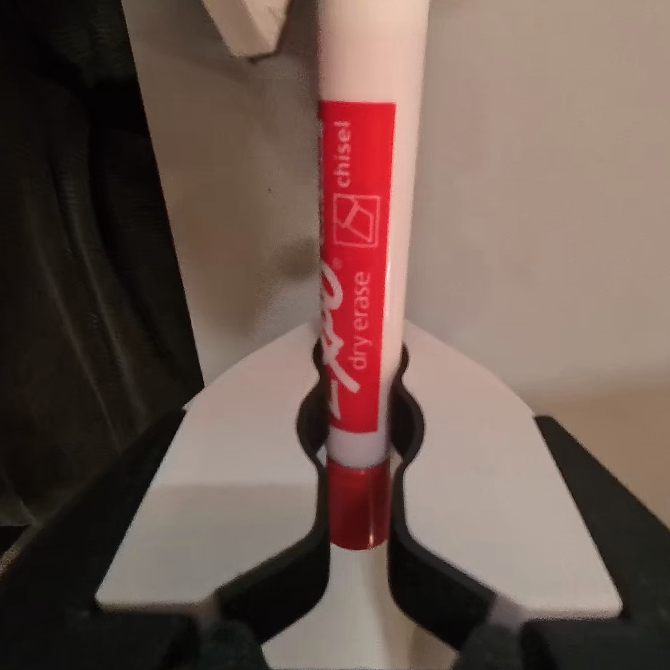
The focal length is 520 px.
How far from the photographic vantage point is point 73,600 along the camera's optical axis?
0.065 metres

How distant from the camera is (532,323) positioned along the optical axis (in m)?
0.168

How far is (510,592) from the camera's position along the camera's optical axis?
0.063m

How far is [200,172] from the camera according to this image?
0.160 m

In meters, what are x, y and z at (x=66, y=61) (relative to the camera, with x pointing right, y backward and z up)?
(-0.118, -0.246, 0.122)

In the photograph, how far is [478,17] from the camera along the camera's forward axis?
0.475 ft

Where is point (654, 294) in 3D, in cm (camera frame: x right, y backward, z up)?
(10.5, -16.3, 1.3)

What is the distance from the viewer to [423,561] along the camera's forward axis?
0.224 feet

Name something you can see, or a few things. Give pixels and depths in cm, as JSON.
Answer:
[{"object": "marker", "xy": [364, 206], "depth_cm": 9.5}]

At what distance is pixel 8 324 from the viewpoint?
8.97 inches

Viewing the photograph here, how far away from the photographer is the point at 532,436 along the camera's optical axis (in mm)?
89
